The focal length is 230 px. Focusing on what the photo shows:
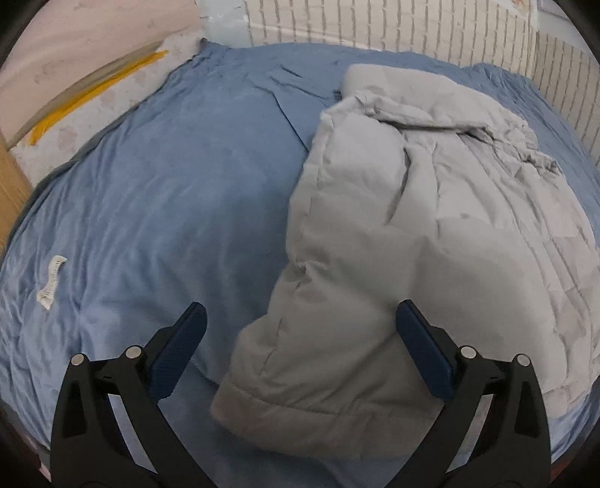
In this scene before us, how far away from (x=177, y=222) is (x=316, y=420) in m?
0.231

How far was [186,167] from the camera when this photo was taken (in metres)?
0.293

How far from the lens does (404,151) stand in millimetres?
219

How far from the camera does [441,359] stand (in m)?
0.062

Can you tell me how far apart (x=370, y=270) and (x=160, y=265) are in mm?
192

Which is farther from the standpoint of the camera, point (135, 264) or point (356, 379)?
point (135, 264)

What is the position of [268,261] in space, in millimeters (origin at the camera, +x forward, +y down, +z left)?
(199, 15, 28)

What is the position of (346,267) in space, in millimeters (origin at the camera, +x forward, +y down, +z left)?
(120, 13, -25)

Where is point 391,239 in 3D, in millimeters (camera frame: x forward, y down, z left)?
(125, -2, -52)

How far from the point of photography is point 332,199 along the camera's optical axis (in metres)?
0.148

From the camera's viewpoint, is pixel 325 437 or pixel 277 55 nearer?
pixel 325 437

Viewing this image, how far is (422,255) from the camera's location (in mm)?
119

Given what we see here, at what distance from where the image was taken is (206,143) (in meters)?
0.328

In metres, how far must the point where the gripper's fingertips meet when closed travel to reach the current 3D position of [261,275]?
0.069

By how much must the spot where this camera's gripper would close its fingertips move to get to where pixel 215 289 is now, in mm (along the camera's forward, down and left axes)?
(52, 4, 71)

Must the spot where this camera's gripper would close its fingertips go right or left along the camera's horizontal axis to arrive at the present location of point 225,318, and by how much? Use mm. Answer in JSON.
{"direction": "left", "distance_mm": 58}

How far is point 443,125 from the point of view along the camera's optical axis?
0.812ft

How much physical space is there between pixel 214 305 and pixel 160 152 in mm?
318

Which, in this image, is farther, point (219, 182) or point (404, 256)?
point (219, 182)

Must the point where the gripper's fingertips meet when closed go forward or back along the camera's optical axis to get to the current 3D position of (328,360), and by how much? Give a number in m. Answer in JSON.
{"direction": "back", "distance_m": 0.031}

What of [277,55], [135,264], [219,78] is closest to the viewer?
[135,264]

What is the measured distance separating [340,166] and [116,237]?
0.892 feet

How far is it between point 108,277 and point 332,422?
9.81 inches

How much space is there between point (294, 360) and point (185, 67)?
1169mm

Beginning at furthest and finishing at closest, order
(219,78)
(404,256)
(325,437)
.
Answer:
(219,78)
(404,256)
(325,437)

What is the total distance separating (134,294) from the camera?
0.174 meters

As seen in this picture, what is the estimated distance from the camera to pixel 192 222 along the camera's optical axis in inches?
9.07
